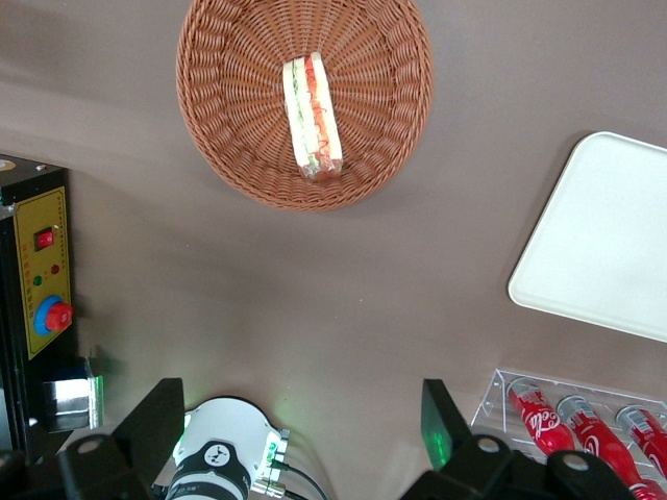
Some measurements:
**What's the spatial distance between the sandwich at pixel (311, 116) and the spot at pixel (295, 458)? In centimetres, please.**
63.7 cm.

**What's the spatial distance between the spot at pixel (142, 127) and the spot at pixel (72, 295)? In centimetres, please.**
30.4 cm.

**What's the spatial distance between the spot at pixel (399, 168) and the spot at pixel (375, 126)? In centimetres, please.**
6.8 cm.

**What's the spatial distance between the spot at pixel (609, 52) and the spot at pixel (60, 219)? In centimetres, please.**
74.7 cm.

**What distance separates the sandwich at pixel (311, 116) from the camera? In centimetres, please.**
43.9 cm.

**does the spot at pixel (60, 219) sit closer to the lens than the spot at pixel (295, 458) does
(yes/no)**
Yes.

**Which is farther from the spot the photo was taken from, the spot at pixel (72, 295) or the spot at pixel (399, 168)?**
The spot at pixel (72, 295).

